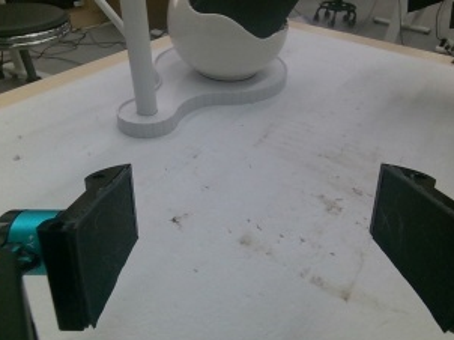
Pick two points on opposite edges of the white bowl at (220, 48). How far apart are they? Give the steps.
Physical size ~ 11.9 cm
Edges: (168, 32), (275, 56)
Size in pixels = sqrt((275 - 168)**2 + (56 - 32)**2) = 110 px
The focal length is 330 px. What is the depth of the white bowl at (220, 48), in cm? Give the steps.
Depth = focal length * physical size / size in pixels = 330 * 11.9 / 110 = 35.7 cm
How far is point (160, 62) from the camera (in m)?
0.419
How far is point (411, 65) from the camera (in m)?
0.488
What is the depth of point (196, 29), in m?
0.325
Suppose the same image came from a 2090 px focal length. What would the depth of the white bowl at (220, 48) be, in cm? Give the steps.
Depth = focal length * physical size / size in pixels = 2090 * 11.9 / 110 = 226.1 cm
